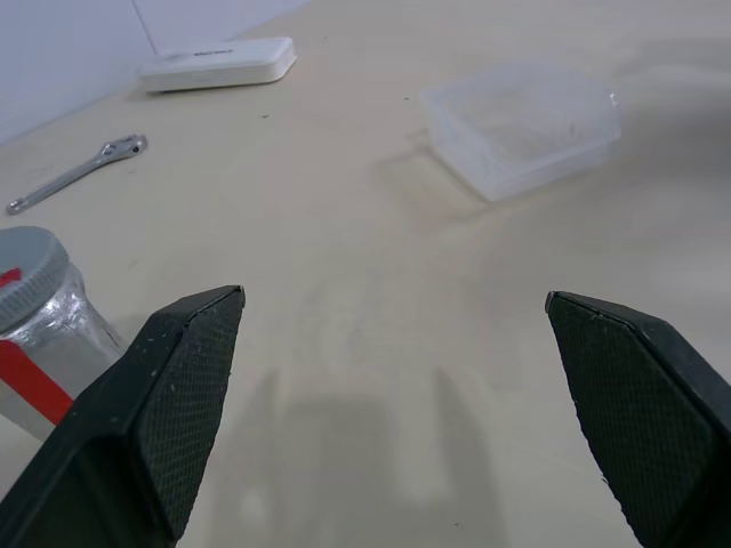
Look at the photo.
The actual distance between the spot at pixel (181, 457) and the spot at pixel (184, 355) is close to 15 mm.
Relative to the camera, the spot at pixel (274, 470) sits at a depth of 176 mm.
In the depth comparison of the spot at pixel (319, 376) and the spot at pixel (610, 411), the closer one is the spot at pixel (610, 411).
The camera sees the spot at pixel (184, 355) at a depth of 70 mm.
